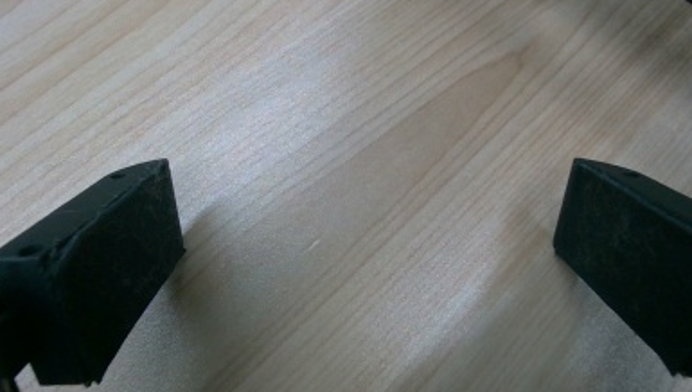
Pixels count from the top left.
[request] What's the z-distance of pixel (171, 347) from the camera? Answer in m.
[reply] Approx. 0.089 m
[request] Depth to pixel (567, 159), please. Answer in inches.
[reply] Approx. 4.2 in
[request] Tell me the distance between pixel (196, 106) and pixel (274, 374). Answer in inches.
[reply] Approx. 2.9 in
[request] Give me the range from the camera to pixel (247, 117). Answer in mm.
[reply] Approx. 108 mm
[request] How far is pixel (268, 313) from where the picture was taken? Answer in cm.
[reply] Approx. 9.1 cm
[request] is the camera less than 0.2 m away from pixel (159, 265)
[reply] Yes
